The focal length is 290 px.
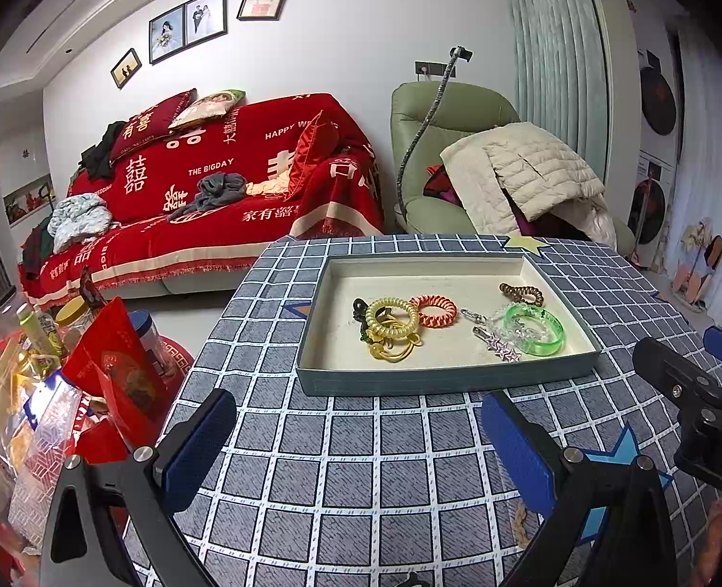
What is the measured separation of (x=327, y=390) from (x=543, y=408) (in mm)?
192

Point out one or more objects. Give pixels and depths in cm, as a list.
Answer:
- counter (378, 458): 19.2 cm
- tray (445, 379): 22.3 cm

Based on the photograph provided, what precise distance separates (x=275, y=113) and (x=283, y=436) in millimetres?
1664

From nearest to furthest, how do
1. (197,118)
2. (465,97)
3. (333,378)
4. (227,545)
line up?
(227,545) → (333,378) → (465,97) → (197,118)

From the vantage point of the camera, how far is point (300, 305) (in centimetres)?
36.3

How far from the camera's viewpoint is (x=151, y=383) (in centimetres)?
43.2

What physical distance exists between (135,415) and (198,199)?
1.253m

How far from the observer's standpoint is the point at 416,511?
154 millimetres

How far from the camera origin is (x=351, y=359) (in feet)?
0.913

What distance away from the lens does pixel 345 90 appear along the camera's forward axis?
58.12 inches

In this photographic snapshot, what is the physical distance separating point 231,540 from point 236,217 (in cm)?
112.7

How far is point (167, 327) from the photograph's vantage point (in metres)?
1.219

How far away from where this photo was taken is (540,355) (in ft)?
0.850

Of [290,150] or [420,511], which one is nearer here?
[420,511]

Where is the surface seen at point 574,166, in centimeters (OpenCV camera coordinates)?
(66.2, -40.4, 67.4)

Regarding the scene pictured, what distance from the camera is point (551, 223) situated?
0.696 m

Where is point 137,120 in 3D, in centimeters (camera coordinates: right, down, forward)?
(-147.6, -117.7, 127.7)

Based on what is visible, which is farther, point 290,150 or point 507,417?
point 290,150
